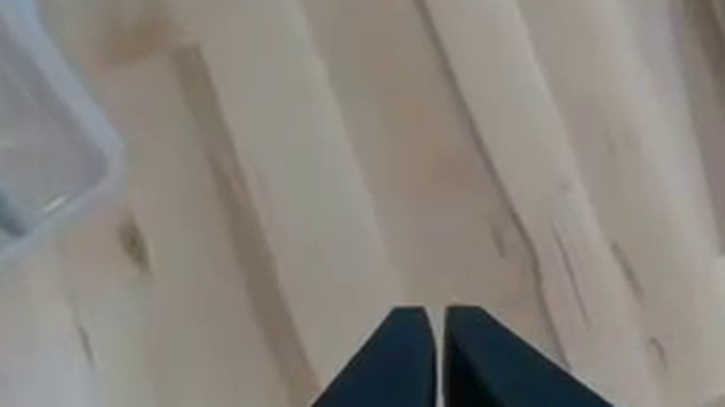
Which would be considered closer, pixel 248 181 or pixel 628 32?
pixel 248 181

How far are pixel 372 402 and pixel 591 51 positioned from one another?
342 millimetres

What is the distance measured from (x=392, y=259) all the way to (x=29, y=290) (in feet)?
0.456

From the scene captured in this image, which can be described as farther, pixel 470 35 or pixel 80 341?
pixel 470 35

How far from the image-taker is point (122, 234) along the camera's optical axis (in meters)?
0.350

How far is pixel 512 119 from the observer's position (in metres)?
0.384

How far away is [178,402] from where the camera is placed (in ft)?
1.134

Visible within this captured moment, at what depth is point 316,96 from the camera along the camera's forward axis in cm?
37.0

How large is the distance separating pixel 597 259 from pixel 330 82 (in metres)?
0.134

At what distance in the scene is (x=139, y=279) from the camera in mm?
349

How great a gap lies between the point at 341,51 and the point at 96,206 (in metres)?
0.115

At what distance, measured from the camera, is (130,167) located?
353mm

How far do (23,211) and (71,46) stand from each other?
0.067 meters

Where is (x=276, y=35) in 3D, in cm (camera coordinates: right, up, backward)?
(-3.5, 6.8, -37.0)

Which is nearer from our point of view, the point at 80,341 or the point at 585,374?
the point at 80,341

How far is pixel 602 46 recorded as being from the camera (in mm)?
396

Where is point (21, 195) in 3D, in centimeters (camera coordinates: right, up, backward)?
(-12.8, 0.3, -34.4)

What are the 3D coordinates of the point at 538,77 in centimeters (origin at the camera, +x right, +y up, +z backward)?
(7.5, 5.4, -38.9)

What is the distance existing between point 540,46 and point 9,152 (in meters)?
0.220

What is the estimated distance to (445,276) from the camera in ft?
1.216

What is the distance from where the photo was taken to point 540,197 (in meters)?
0.382
